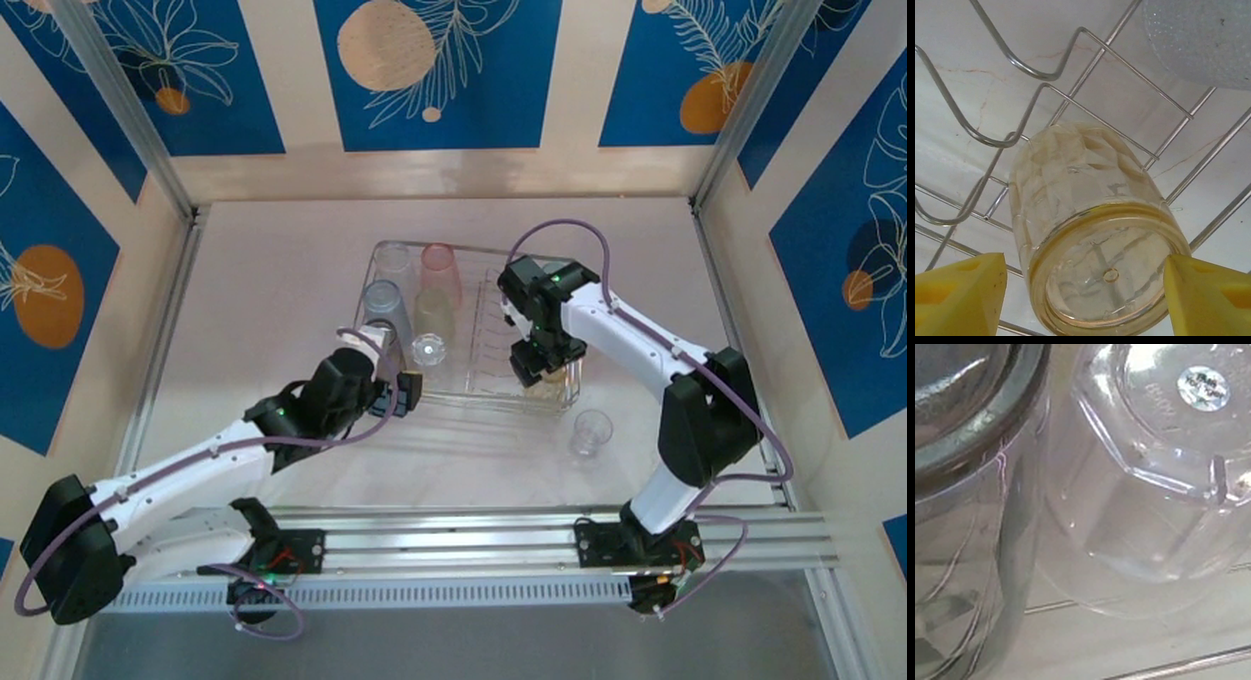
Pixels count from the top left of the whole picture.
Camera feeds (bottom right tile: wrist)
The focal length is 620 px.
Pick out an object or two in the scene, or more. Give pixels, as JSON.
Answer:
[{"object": "upturned clear cup", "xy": [1200, 429]}]

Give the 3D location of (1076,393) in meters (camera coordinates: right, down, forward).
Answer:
(-0.002, -0.030, 0.155)

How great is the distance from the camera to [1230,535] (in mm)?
173

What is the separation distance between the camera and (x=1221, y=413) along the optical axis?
0.153m

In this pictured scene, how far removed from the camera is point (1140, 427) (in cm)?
14.8

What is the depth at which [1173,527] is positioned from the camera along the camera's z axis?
16.5 centimetres

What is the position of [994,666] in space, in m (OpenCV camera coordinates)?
(-0.030, 0.051, 0.210)

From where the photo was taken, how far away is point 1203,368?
156mm

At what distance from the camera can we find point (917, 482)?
8.8 cm

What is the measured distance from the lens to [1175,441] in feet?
0.485

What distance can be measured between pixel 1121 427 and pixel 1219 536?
1.76 inches

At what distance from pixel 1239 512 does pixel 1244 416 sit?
0.078ft

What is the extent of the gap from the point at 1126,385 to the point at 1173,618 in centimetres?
12.5

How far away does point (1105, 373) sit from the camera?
151 mm

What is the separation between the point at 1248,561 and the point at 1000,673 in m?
0.111
